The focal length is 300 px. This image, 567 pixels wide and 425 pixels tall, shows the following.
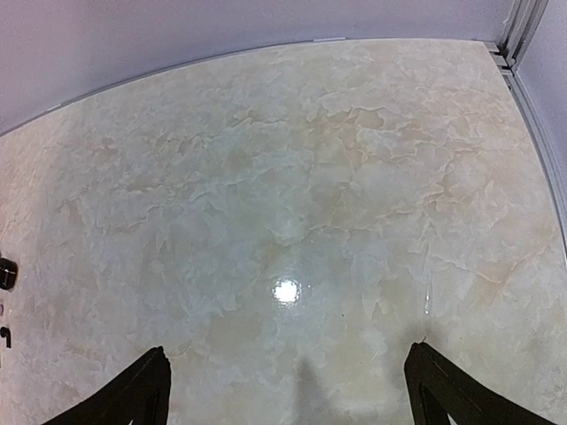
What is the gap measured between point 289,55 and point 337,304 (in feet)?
0.955

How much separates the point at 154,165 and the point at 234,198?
11.3 cm

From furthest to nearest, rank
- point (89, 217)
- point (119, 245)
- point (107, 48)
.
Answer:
point (107, 48), point (89, 217), point (119, 245)

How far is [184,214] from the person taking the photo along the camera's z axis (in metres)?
0.287

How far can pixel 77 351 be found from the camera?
0.255m

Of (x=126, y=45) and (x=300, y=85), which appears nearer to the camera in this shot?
(x=300, y=85)

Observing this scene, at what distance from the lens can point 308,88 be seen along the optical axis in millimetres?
315

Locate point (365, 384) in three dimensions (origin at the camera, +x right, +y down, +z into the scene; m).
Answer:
(0.063, 0.135, 0.204)

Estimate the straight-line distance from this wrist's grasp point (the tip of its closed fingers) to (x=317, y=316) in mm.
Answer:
143

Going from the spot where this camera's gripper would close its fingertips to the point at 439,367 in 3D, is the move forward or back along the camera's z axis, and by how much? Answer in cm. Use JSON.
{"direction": "back", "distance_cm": 2.1}

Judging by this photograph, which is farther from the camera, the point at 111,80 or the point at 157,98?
the point at 111,80

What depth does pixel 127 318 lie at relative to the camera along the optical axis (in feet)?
0.848

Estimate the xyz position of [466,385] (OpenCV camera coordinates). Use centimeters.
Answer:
(4.8, 4.6, 6.0)

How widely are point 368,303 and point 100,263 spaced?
276 millimetres

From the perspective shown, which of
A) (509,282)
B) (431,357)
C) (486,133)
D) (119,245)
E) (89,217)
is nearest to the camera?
(431,357)

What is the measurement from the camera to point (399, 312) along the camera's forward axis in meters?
0.219

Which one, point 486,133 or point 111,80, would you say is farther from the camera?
point 111,80

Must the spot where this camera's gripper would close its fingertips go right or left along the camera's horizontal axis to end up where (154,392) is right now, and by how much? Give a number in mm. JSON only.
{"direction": "left", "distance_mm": 43}

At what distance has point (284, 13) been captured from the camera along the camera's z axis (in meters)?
0.325

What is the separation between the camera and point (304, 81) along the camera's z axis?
320 mm

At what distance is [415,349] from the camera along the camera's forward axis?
0.088 m

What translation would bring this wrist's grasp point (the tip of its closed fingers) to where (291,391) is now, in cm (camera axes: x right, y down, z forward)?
(0.4, 9.1, 11.9)

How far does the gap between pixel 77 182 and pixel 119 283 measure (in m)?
0.168

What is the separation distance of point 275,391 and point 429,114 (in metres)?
0.297

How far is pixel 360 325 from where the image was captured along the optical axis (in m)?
0.222

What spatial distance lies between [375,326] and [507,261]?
0.132 metres

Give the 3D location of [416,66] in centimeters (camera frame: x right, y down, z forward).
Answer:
(15.4, -16.8, 30.2)
